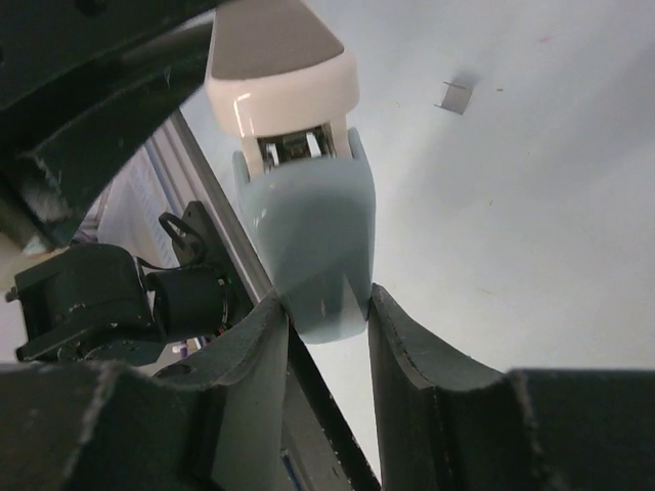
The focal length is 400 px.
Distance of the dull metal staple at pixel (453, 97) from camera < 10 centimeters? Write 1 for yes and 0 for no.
0
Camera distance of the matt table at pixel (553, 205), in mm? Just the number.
182
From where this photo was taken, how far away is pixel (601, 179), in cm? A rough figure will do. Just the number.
17
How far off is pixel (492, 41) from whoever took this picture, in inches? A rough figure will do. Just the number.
8
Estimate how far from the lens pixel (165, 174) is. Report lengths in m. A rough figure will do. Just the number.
0.46
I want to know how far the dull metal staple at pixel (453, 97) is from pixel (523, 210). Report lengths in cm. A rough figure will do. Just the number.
7
